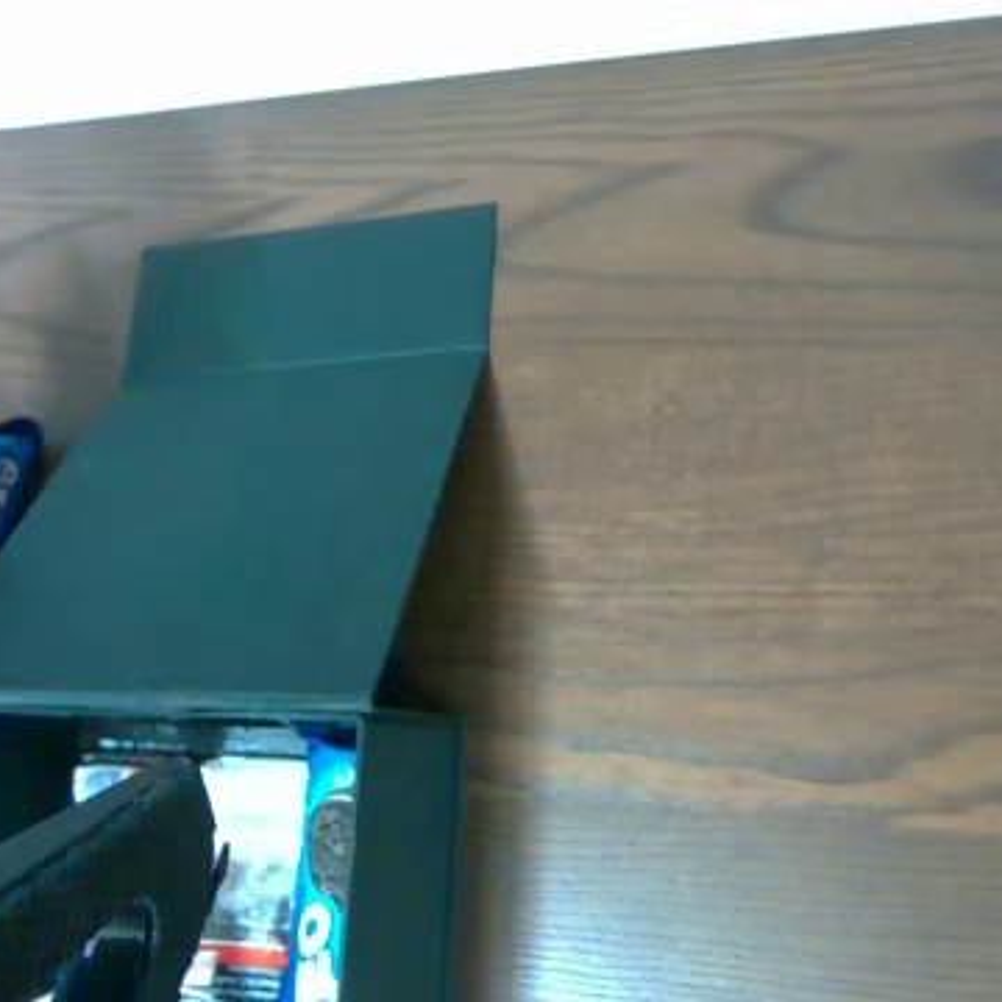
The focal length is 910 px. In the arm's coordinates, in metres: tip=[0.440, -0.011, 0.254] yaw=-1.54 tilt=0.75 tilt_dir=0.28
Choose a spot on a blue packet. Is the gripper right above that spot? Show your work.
Blue packet: pixel (327, 850)
Going straight down, the gripper lands at: (794, 790)
Error right in the picture ≈ -0.166 m
Error up in the picture ≈ -0.023 m
Picture right, in the arm's axes = (cos(yaw), sin(yaw)) = (cos(-1.54), sin(-1.54)) = (0.031, -1.000)
Picture up, in the arm's axes = (-sin(yaw), cos(yaw)) = (1.000, 0.031)
Move = error right × picture right + error up × picture up = -0.166 × (0.031, -1.000) + (-0.023) × (1.000, 0.031) = (-0.028, 0.165) m
Goal = tip + move = (0.440, -0.011) + (-0.028, 0.165) = (0.412, 0.154) m
Distance to move = √((-0.028)² + 0.165²) = 0.167 m
Lined up (within 0.02 m)? 0.167 ≥ 0.02, so no
